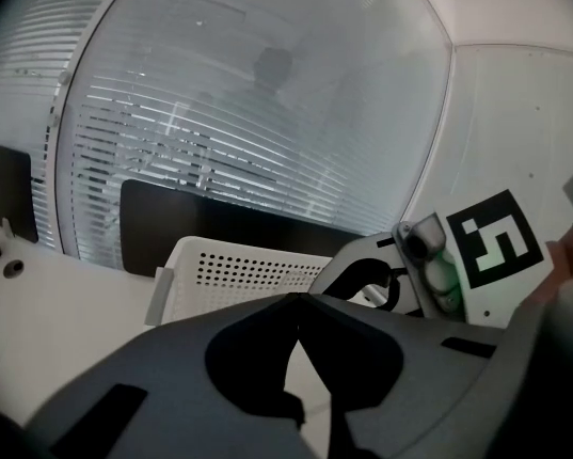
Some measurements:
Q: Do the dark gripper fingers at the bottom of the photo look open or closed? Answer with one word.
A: Closed
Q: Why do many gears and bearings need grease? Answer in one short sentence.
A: Grease reduces friction and wear between the moving parts.
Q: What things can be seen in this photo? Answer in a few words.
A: White basket, gripper fingers, patterned marker tag, window blinds, dark panels, white table
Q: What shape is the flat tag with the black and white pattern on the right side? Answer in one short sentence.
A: The tag is roughly square.
Q: When you look at this picture and think about how far things are from the camera, which would you say is nearer, the basket located at 232,266 or the surface at 346,109?
A: the basket located at 232,266
